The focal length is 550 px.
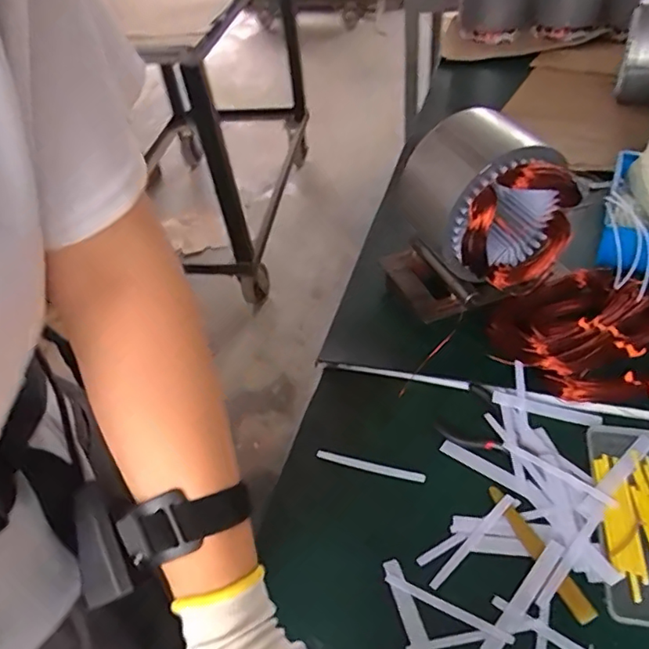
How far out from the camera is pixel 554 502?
48.5 cm

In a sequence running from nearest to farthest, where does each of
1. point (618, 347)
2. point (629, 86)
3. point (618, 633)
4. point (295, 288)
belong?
point (618, 633)
point (618, 347)
point (629, 86)
point (295, 288)

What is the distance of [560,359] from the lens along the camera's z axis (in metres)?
0.565

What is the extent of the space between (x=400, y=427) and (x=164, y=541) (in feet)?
1.024

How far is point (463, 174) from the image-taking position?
0.560 metres

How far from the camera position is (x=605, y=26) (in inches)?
48.10

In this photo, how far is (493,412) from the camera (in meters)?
0.556

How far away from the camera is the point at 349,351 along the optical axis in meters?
0.643

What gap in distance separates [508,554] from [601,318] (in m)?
0.273

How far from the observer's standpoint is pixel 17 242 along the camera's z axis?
0.234 m

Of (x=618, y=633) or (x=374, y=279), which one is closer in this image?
(x=618, y=633)

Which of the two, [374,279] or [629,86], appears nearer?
[374,279]

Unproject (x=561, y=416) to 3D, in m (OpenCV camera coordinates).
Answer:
(0.244, 0.096, 0.551)

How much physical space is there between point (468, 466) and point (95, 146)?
0.423 meters

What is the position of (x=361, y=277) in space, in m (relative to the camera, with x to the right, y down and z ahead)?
(0.050, -0.060, 0.731)

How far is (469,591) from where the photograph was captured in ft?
1.442

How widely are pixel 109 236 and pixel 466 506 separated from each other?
1.240ft

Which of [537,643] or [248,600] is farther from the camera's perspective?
[537,643]

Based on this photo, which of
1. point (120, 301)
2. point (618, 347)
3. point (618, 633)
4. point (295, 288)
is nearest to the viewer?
point (120, 301)

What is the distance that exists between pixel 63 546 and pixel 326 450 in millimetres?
274

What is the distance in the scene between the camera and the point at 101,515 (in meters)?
0.323

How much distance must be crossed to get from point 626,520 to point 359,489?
240mm

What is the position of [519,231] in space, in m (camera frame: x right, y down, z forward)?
(0.223, -0.104, 0.628)
